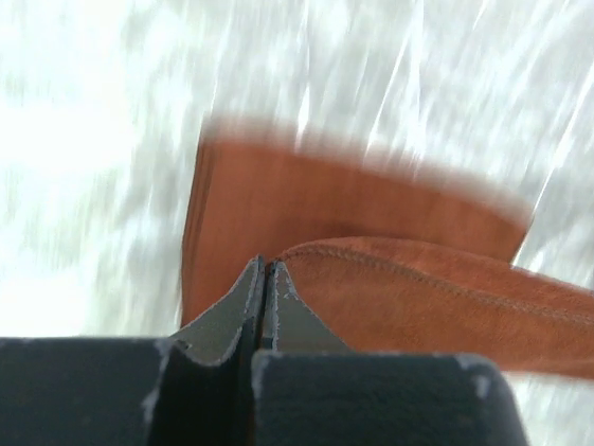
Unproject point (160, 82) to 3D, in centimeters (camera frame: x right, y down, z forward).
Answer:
(-8.9, -9.2, 26.7)

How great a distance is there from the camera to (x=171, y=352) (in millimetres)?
38

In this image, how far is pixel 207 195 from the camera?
288mm

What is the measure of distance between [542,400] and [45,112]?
20.90 inches

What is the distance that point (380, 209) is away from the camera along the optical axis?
0.338m

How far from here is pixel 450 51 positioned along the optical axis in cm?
34.4

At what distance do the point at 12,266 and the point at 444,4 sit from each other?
370 millimetres

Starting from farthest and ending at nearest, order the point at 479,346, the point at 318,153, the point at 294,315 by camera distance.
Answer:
the point at 318,153
the point at 479,346
the point at 294,315

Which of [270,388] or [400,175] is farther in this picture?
[400,175]

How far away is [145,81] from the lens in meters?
0.264

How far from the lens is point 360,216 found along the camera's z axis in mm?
332

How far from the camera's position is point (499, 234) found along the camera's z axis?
0.390m

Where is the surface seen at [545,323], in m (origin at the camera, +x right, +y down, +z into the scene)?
(0.161, 0.065, 0.271)

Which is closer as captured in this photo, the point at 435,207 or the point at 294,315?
the point at 294,315

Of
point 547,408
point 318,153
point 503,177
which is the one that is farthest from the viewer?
point 547,408

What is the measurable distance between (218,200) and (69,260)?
0.341 feet

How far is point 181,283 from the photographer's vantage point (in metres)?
0.290

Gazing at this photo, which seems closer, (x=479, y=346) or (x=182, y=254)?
(x=479, y=346)

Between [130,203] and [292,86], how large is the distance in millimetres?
140

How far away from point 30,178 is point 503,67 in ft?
1.253

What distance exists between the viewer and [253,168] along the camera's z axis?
29.8cm

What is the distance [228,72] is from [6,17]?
0.431 feet

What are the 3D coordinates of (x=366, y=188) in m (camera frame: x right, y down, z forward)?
(0.056, -0.028, 0.333)
